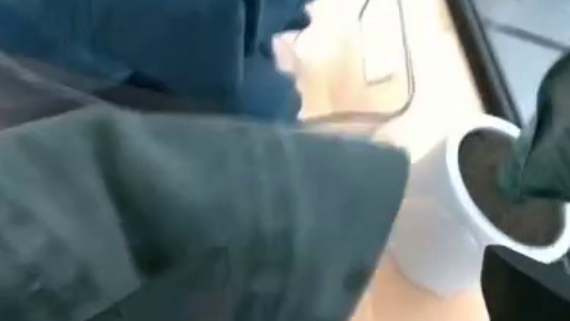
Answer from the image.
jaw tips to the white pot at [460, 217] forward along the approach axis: 13 cm
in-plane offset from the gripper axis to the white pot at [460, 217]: 7 cm right, 5 cm down
